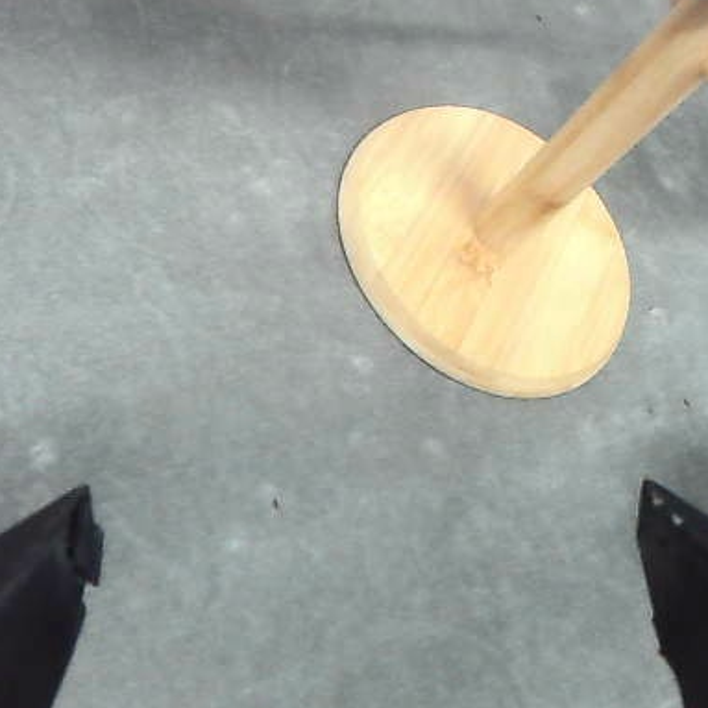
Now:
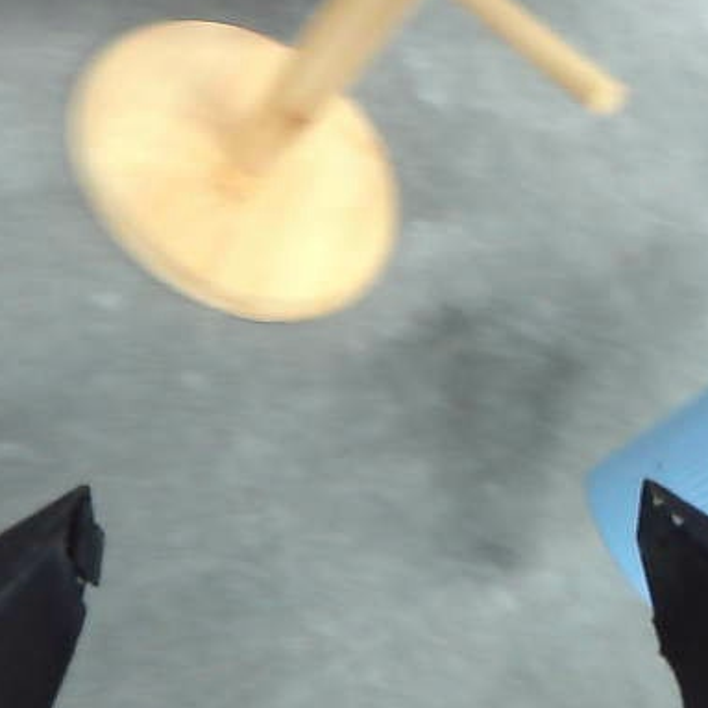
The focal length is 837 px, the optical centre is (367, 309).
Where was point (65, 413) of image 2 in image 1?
[320, 465]
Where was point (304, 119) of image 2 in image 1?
[554, 205]
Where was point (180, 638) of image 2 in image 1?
[411, 701]
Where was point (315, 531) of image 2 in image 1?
[542, 614]
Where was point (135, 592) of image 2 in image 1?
[373, 648]
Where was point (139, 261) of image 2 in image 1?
[390, 328]
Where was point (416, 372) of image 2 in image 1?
[647, 462]
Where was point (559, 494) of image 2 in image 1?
out of view
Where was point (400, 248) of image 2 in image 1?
[633, 334]
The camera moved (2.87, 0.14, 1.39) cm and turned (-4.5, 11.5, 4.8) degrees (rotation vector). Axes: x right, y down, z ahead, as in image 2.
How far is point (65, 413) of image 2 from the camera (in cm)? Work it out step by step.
In image 1: (320, 465)
Lens distortion: small
With the camera's turn undone = (320, 465) rotated by (4.5, -11.5, -4.8) degrees = (160, 412)
Shift in x = 160 - 65 = 95 px
Pixels from centre = 160 - 367 = -207 px
Depth = (focal length * move right - pixels from centre * move ahead) / shift = (837 * 2.87 - (-207) * 1.39) / 95 = (2402.19 - (-287.73)) / 95 = 2689.92 / 95 = 28.3 cm
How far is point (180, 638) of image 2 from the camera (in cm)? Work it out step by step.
In image 1: (411, 701)
Lens distortion: small
With the camera's turn undone = (411, 701) rotated by (4.5, -11.5, -4.8) degrees = (273, 628)
Shift in x = 273 - 180 = 93 px
Pixels from centre = 273 - 367 = -94 px
Depth = (focal length * move right - pixels from centre * move ahead) / shift = (837 * 2.87 - (-94) * 1.39) / 93 = (2402.19 - (-130.66)) / 93 = 2532.85 / 93 = 27.2 cm
